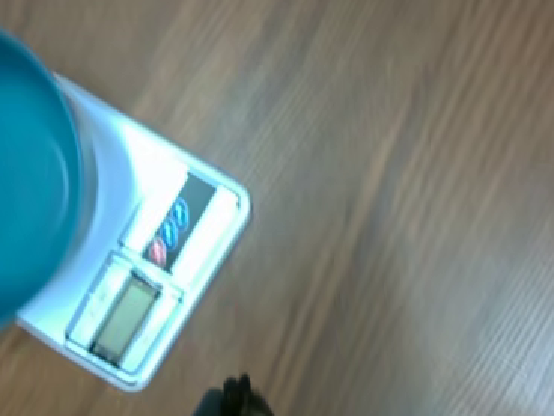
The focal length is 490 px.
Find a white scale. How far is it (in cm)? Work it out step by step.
Pixel: (166, 210)
Edges: (39, 337), (159, 138)
Size in pixels = sqrt((159 - 39)**2 + (337 - 138)**2) = 232 px
Physical size ~ 15.4 cm
Distance = focal length * physical size / size in pixels = 490 * 15.4 / 232 = 32.5 cm
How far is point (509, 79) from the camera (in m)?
0.312
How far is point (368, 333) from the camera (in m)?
0.327
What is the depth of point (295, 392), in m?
0.332
